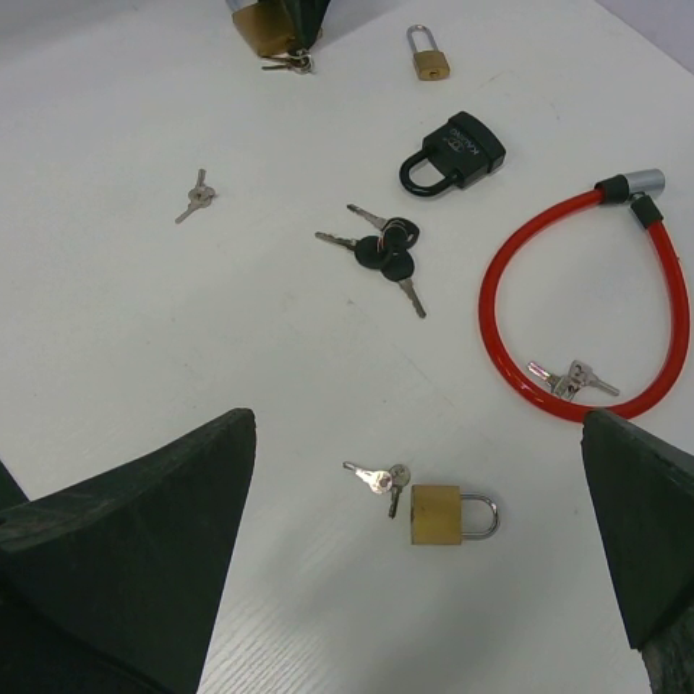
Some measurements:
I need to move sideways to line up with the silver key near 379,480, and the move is 1 inch left.
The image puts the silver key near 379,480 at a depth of 15 inches.
